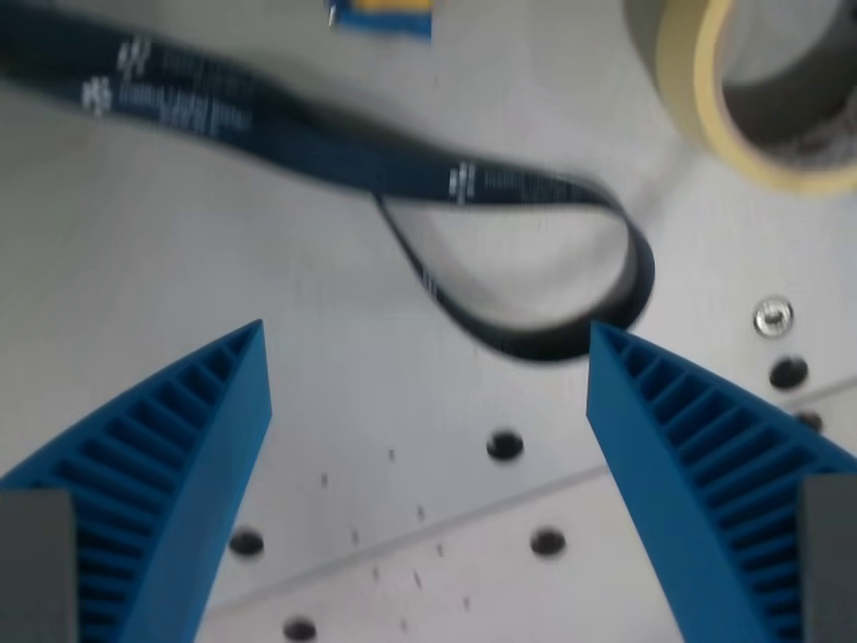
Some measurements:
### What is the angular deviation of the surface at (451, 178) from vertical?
62 degrees.

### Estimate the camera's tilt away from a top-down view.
23 degrees.

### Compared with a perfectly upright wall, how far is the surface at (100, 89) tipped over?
87 degrees.

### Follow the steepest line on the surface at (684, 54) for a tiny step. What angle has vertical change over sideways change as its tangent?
89 degrees.

